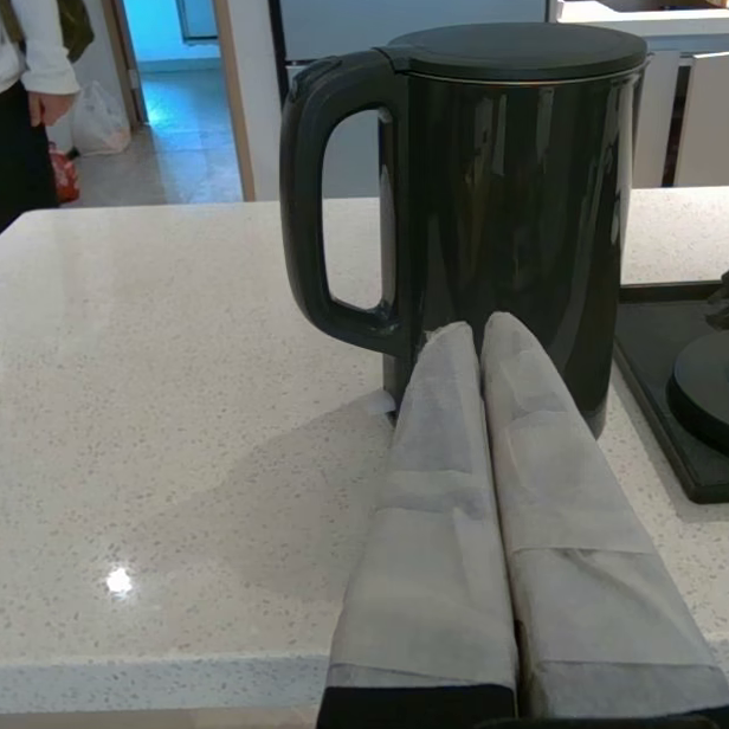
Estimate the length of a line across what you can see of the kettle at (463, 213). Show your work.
Physical span ≈ 16.8 cm
Opposite edges: (281, 193), (623, 232)
Span in the image = √((623 - 281)² + (232 - 193)²) = 344 px
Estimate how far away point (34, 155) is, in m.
1.539
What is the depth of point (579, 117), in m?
0.341
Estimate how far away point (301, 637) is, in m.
0.353
